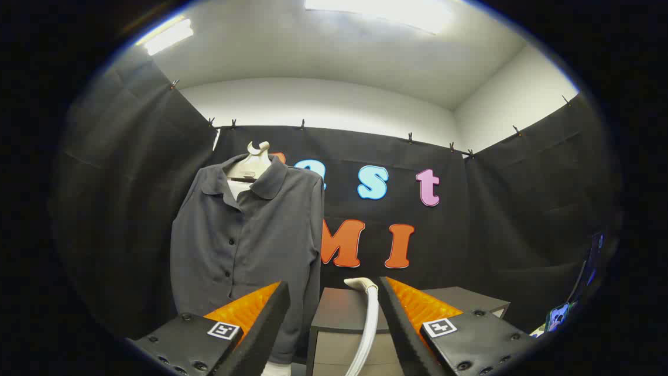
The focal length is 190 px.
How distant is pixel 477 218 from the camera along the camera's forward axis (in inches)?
44.67

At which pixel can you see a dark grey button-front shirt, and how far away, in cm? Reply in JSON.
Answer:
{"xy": [245, 243], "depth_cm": 43.0}

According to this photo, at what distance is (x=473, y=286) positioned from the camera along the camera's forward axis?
93.3 centimetres

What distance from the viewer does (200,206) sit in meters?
0.466

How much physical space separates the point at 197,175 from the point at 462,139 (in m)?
2.899

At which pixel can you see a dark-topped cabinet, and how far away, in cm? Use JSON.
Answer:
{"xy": [335, 314], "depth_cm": 37.9}

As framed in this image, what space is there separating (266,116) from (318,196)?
2.015 meters

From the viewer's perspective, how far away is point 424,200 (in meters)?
1.217

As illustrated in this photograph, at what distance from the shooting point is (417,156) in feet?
4.476

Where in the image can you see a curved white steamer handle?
[370,322]

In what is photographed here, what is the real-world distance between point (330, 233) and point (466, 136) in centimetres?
240.1

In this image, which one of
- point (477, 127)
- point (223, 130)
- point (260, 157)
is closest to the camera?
point (260, 157)

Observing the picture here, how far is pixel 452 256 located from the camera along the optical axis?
108.4 cm

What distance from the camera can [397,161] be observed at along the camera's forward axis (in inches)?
52.35

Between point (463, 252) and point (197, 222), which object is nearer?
point (197, 222)

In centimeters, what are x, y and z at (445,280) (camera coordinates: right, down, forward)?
(78.7, 72.1, 102.7)

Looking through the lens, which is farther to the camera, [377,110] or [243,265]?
[377,110]

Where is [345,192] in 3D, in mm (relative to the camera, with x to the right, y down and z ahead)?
(74, 31, 1210)

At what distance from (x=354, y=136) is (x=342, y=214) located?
69.0 centimetres

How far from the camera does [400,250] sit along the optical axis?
3.615 feet

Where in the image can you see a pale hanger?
(253,161)
